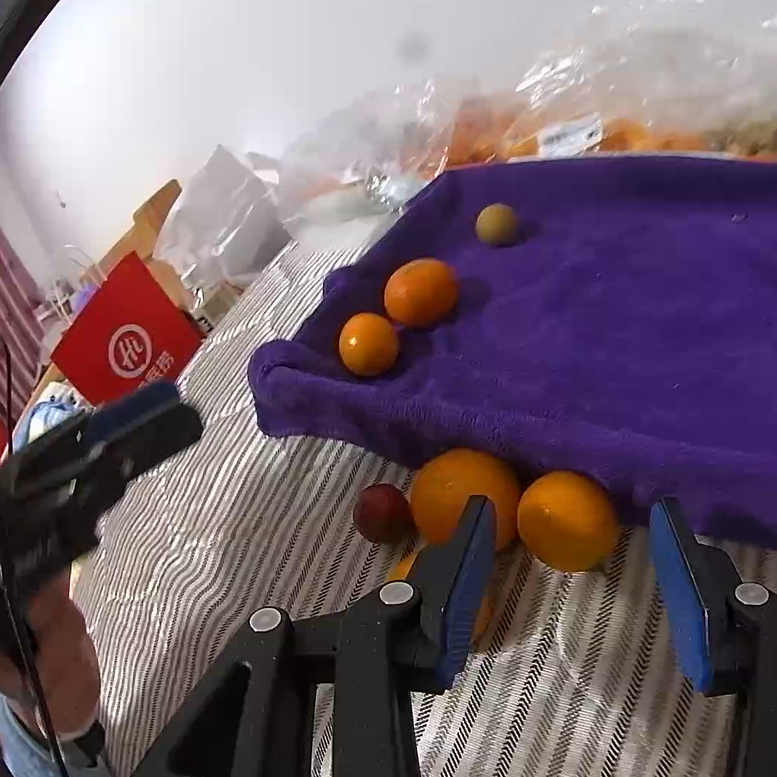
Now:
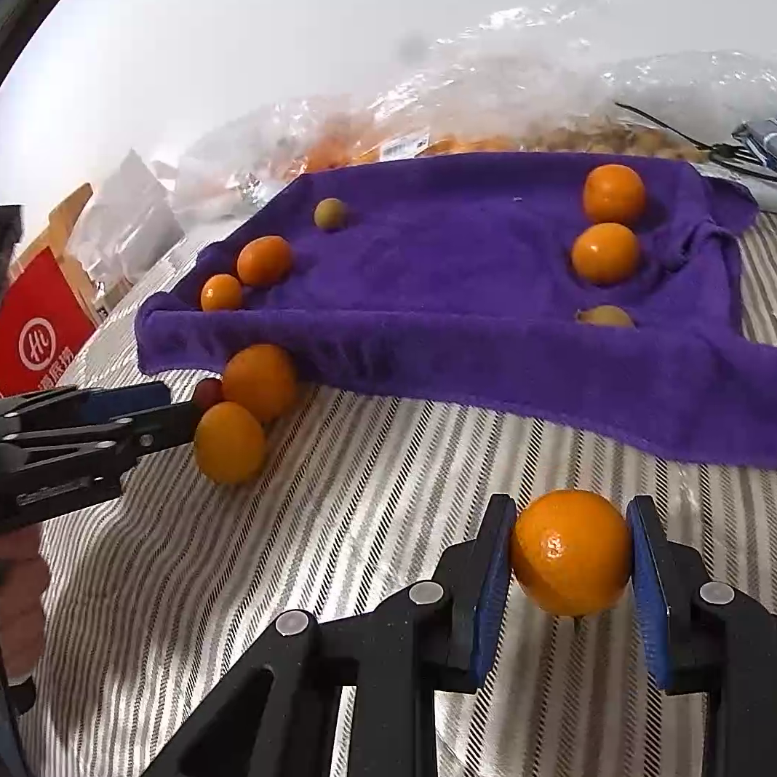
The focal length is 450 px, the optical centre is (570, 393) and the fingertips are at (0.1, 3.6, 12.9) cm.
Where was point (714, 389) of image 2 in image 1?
out of view
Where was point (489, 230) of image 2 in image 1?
[716, 262]
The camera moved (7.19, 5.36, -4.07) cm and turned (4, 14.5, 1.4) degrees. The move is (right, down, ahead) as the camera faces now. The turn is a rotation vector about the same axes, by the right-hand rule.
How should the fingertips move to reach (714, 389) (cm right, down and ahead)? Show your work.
Same point in image 1: out of view, so can't triangulate
Estimated depth ≈ 15.0 cm
Right of the camera ≈ 5.0 cm
Down from the camera ≈ -0.2 cm
Offset = (right, down, depth) − fingertips = (5.0, -0.2, 15.0) − (0.1, 3.6, 12.9) = (4.9, -3.8, 2.1) cm
Between the fingers? no
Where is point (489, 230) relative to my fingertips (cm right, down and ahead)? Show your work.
Same point in image 1: (716, 262)
Lens distortion: too large to triangulate
Estimated depth ≈ 27.6 cm
Right of the camera ≈ -5.3 cm
Down from the camera ≈ -10.6 cm
Offset = (right, down, depth) − fingertips = (-5.3, -10.6, 27.6) − (0.1, 3.6, 12.9) = (-5.4, -14.2, 14.7) cm
Between the fingers? no
